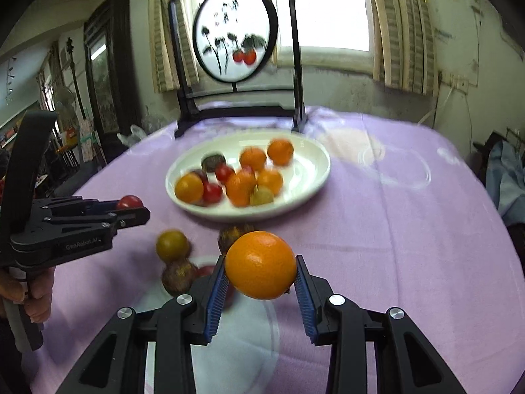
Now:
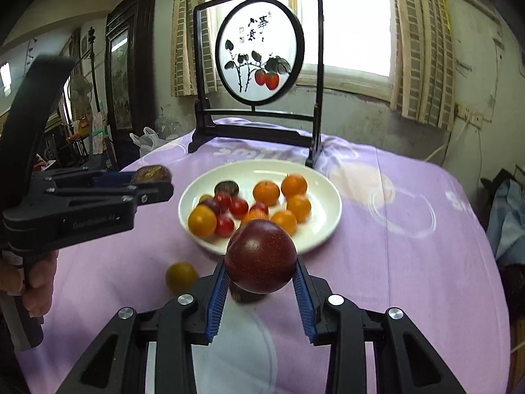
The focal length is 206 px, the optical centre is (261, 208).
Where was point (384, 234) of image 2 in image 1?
[379, 188]
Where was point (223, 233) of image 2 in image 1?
[211, 199]
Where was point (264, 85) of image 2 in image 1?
[242, 63]
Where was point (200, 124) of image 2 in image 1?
[184, 110]
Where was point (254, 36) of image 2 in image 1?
[228, 19]
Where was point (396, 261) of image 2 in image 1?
[394, 211]
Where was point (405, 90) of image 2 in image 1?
[385, 59]
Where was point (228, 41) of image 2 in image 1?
[203, 28]
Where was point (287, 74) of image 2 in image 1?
[264, 50]
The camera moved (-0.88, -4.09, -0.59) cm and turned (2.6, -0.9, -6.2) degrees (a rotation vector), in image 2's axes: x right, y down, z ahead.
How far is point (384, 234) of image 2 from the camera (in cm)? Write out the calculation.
Match in image 1: (379, 188)
Lens distortion: too large to triangulate
Depth ≈ 28.3 cm
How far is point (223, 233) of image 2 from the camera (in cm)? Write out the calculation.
Match in image 1: (211, 199)
Lens distortion: small
Corrected for the turn = (211, 199) rotated by (-2.6, 0.9, 6.2) degrees = (215, 203)
Parallax in y = 203 - 233 = -30 px
Pixels from centre = 203 - 208 = -5 px
Depth = (focal length * move down - pixels from centre * move ahead) / parallax = (206 * (-4.09) - (-5) * (-0.59)) / (-30) = (-842.54 - 2.95) / (-30) = -845.49 / (-30) = 28.2 cm
